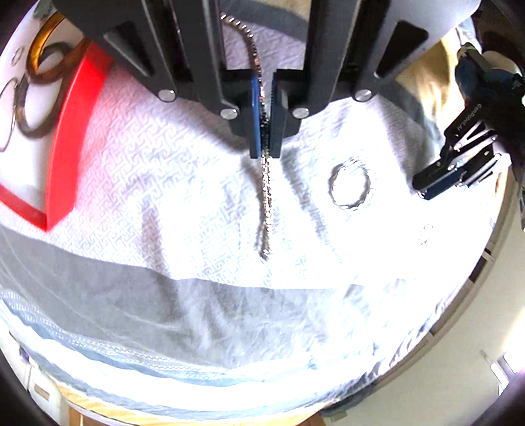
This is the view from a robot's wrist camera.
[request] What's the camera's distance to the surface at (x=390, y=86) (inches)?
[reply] 4.7
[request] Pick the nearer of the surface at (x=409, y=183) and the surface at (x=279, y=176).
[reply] surface at (x=279, y=176)
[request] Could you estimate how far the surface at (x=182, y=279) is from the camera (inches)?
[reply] 5.4
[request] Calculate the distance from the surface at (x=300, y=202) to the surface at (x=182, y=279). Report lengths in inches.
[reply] 4.1
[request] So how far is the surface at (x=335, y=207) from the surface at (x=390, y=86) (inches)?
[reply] 4.5
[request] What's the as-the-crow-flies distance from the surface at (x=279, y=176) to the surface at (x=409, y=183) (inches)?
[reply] 5.5
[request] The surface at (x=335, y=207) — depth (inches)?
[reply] 5.8
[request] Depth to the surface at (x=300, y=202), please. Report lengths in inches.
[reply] 5.4
